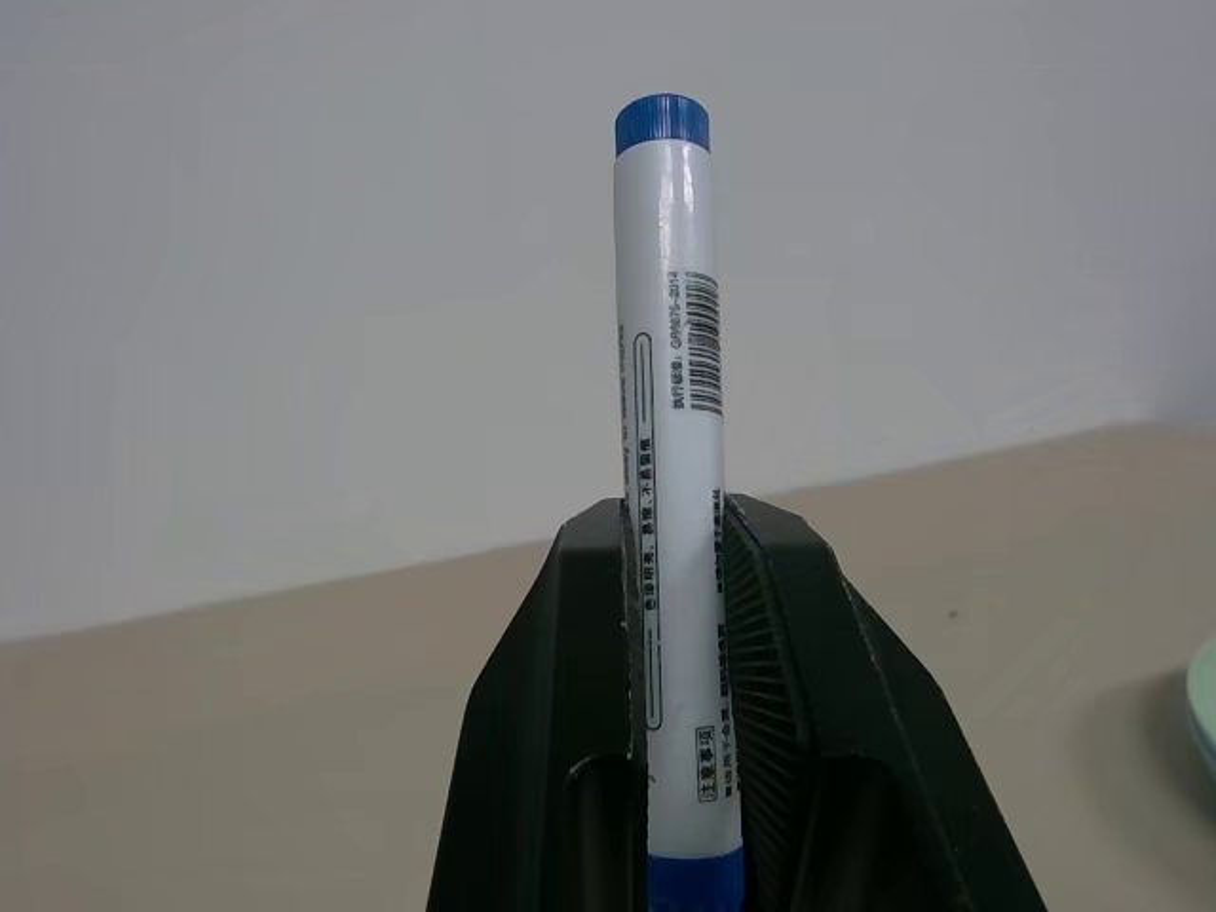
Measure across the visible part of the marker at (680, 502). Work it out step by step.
Physical size ≈ 1.2 cm
Opposite edges: (625, 505), (722, 501)
Size in pixels = sqrt((722 - 625)^2 + (505 - 501)^2) = 97 px
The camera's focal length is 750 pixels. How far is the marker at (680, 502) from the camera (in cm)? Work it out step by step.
Depth = focal length * physical size / size in pixels = 750 * 1.2 / 97 = 9.3 cm
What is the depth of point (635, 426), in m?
0.095
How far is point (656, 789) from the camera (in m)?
0.088
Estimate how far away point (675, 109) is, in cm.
9.7
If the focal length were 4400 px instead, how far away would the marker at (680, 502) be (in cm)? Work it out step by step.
Depth = focal length * physical size / size in pixels = 4400 * 1.2 / 97 = 54.4 cm
